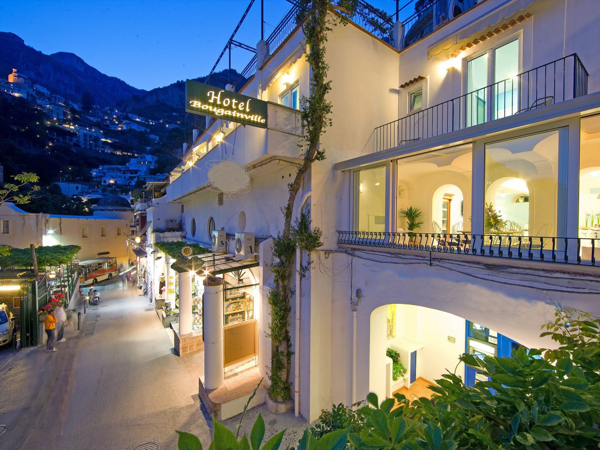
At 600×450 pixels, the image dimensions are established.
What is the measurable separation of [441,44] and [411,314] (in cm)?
823

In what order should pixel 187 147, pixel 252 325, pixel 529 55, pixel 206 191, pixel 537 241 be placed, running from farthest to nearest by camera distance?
pixel 187 147 > pixel 206 191 > pixel 252 325 > pixel 529 55 > pixel 537 241

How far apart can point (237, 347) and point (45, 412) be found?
5174 mm

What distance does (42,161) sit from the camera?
59.8 meters

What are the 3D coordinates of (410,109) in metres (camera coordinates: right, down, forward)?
(3.57, -3.69, 8.66)

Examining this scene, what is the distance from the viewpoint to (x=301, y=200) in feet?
24.9

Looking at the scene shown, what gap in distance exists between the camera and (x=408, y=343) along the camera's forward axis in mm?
9096

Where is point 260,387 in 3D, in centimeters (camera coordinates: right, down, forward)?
(-118, 494, 844)

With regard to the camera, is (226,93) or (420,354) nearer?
(226,93)

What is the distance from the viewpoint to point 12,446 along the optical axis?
261 inches

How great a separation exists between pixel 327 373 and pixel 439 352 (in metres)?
3.93

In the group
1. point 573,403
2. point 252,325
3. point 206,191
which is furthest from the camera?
point 206,191

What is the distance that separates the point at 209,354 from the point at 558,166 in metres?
9.23

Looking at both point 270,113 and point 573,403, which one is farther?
point 270,113

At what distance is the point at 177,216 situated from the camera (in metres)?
22.4

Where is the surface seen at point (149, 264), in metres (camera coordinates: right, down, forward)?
(-11.33, 3.03, 21.43)

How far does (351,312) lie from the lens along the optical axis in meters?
7.27

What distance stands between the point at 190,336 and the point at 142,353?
2.01 metres

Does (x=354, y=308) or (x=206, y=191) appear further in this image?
(x=206, y=191)

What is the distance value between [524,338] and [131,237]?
29613 mm

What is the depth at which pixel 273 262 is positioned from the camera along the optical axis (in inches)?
325

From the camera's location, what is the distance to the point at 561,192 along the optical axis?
402 cm

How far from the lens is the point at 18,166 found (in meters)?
49.9
